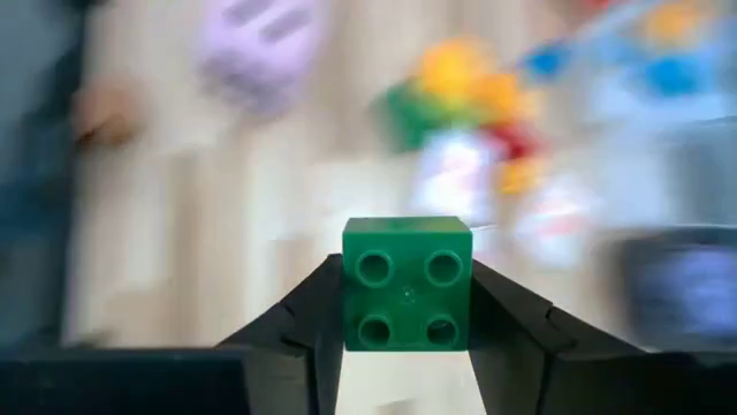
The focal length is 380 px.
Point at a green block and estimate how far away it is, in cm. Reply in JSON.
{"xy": [405, 253], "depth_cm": 8.8}
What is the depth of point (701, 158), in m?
0.517
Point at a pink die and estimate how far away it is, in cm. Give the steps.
Location: (261, 32)
Edges: (200, 56), (312, 56)
Apparent size = 312 - 200 = 112 px
Actual size ≈ 10.1 cm
Depth = focal length × actual size / apparent size = 380 × 10.1 / 112 = 34.3 cm
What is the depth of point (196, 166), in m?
0.313
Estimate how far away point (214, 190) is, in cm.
31.5
